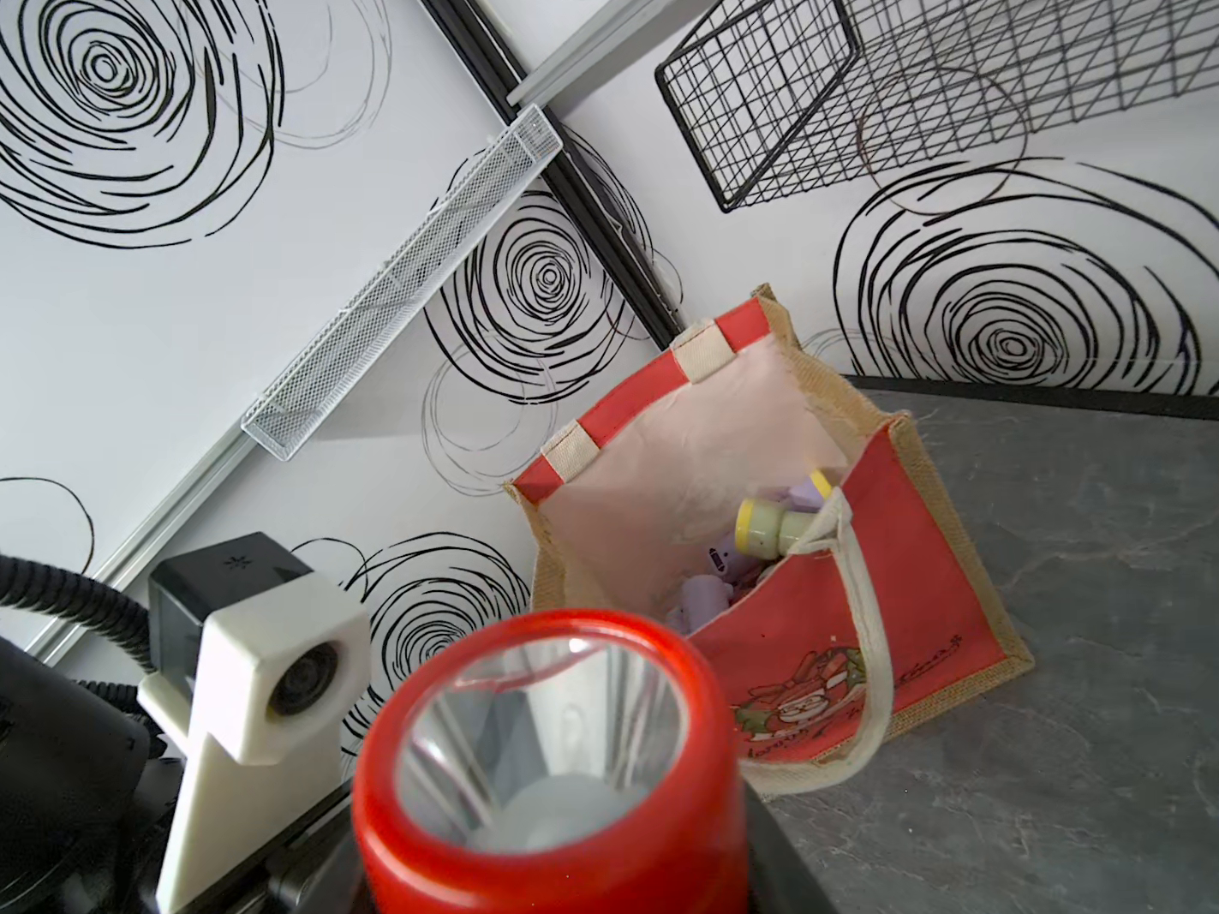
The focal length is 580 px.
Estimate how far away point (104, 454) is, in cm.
59.3
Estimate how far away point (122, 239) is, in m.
0.569
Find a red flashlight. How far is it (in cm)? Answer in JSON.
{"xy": [522, 711], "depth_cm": 8.6}
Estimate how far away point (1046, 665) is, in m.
0.374
